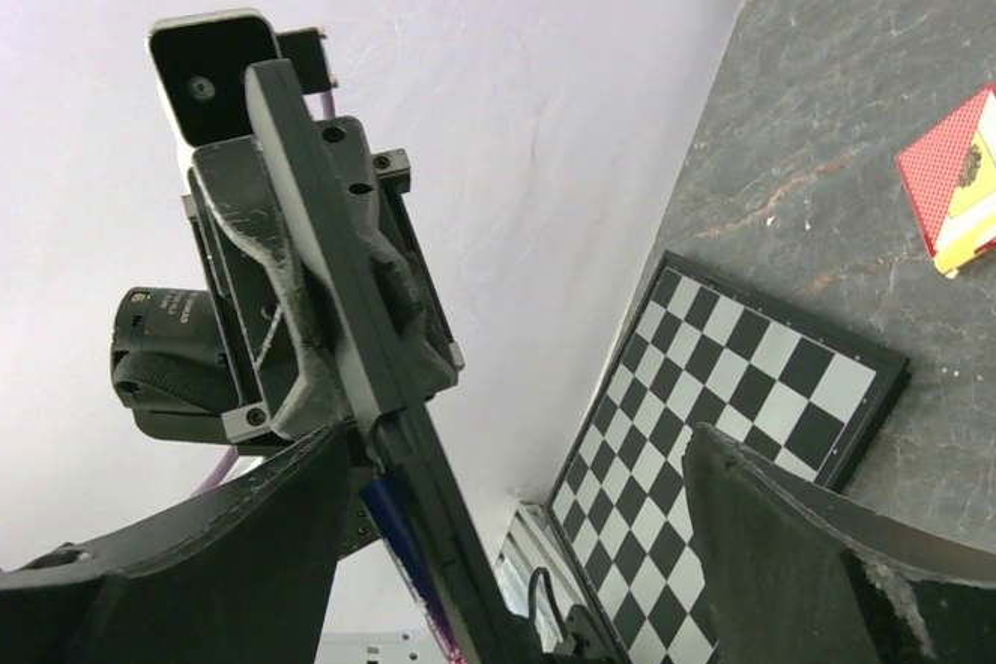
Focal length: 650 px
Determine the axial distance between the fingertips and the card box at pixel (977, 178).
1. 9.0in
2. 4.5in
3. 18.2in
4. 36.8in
1.
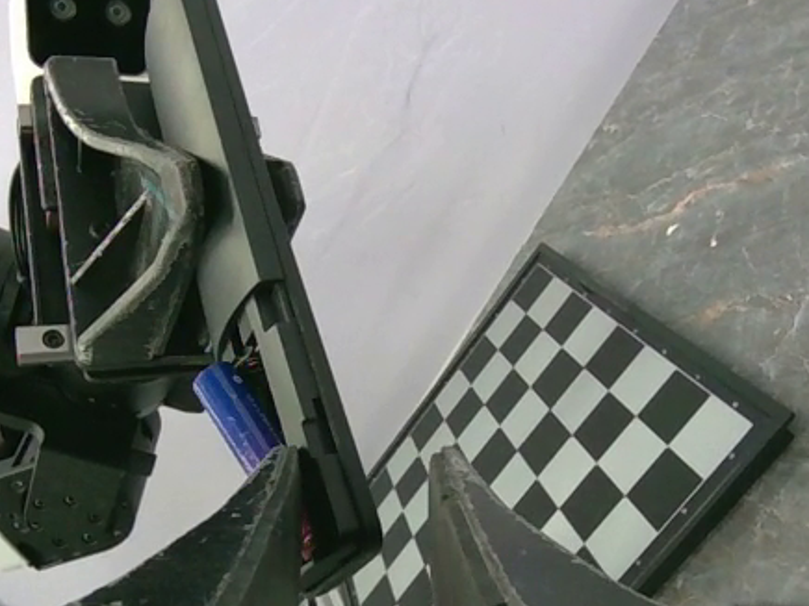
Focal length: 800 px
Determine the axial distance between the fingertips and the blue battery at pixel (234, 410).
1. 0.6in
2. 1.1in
1.
